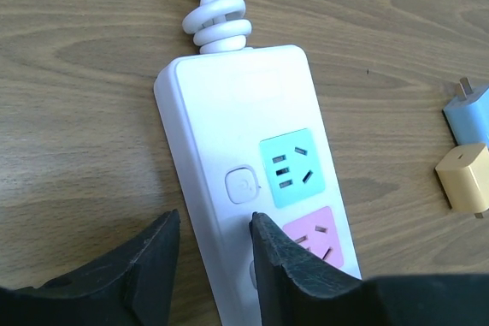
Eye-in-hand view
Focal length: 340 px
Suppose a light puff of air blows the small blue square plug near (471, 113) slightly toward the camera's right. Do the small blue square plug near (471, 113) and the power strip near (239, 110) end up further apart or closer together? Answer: further apart
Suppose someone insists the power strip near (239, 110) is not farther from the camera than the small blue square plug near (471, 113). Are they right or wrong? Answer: right
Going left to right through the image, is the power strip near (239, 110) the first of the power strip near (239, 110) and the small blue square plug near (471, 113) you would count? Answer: yes
